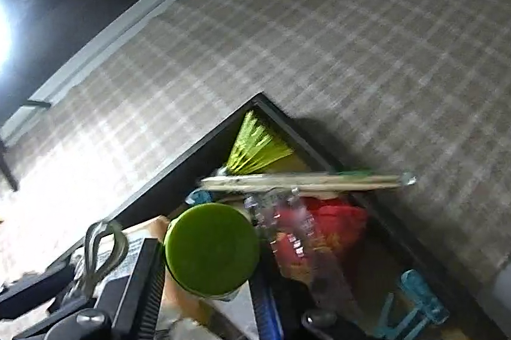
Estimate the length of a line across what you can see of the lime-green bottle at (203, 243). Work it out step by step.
Actual size ≈ 2.7 cm
Endpoints: (177, 216), (243, 284)
Apparent size = sqrt((243 - 177)^2 + (284 - 216)^2) = 95 px
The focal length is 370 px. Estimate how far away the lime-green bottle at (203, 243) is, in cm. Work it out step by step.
Depth = focal length * actual size / apparent size = 370 * 2.7 / 95 = 10.5 cm
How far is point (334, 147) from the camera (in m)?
0.368
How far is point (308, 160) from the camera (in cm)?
33.2
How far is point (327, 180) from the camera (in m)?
0.297
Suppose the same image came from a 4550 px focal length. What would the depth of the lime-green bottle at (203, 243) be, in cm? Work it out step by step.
Depth = focal length * actual size / apparent size = 4550 * 2.7 / 95 = 129.3 cm
